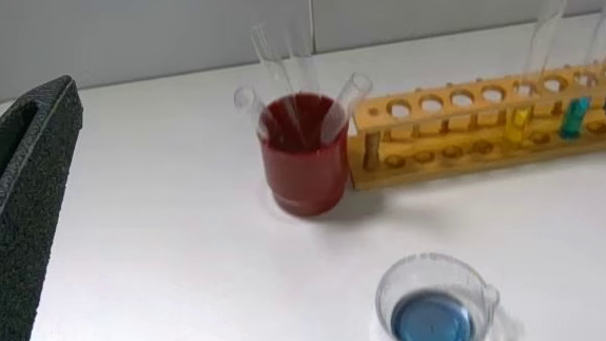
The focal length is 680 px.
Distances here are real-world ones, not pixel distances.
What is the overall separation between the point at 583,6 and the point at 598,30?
0.170ft

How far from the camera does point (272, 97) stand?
2.478ft

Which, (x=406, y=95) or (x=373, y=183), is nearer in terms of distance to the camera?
(x=406, y=95)

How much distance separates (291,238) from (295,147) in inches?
3.30

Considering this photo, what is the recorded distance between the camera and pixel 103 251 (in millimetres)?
632

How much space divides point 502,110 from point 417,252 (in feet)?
0.481

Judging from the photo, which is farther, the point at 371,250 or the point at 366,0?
the point at 366,0

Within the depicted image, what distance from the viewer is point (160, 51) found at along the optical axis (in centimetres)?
77.3

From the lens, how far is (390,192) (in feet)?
2.133

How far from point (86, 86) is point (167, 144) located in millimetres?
151

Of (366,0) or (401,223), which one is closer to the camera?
(401,223)

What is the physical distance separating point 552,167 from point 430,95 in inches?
5.82

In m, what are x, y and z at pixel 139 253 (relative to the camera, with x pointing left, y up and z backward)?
(0.149, -0.075, -0.627)

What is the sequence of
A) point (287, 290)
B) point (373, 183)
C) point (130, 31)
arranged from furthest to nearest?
point (130, 31), point (373, 183), point (287, 290)

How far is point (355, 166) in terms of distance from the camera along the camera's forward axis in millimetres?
668

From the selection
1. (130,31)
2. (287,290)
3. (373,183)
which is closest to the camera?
(287,290)

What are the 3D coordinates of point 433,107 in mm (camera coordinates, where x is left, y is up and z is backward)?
(-136, 67, -709)

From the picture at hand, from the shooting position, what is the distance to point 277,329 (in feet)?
1.859

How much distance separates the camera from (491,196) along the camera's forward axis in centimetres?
63.7

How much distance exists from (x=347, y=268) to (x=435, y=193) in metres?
0.116

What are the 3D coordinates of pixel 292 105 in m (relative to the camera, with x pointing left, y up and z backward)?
(0.010, 0.060, -0.619)

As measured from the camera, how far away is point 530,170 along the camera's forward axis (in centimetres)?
65.5

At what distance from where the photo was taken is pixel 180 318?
0.581 m
